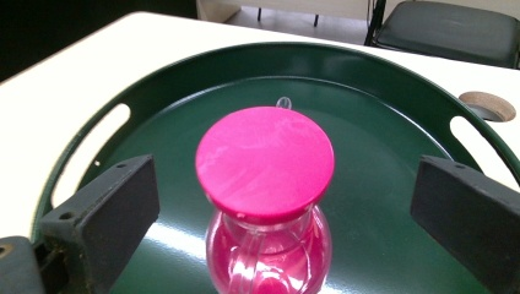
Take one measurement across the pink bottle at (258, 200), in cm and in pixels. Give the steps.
True size ≈ 3.0 cm
Opposite edges: (210, 200), (318, 200)
Size in the image = 318 − 210 = 108 px
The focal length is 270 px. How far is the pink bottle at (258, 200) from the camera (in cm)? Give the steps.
Depth = focal length × true size ÷ size in the image = 270 × 3.0 ÷ 108 = 7.5 cm
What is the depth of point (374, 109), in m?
0.268
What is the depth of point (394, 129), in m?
0.248
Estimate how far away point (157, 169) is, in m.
0.232
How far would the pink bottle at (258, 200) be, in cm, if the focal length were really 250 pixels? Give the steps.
Depth = focal length × true size ÷ size in the image = 250 × 3.0 ÷ 108 = 6.9 cm
